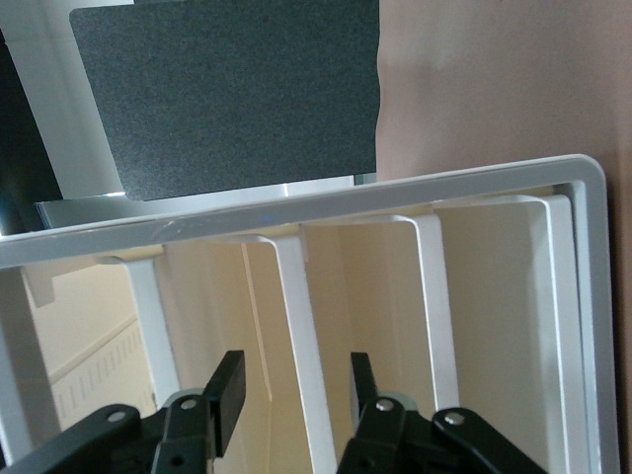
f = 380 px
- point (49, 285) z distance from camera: 19.5cm
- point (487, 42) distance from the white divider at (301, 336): 24.5cm
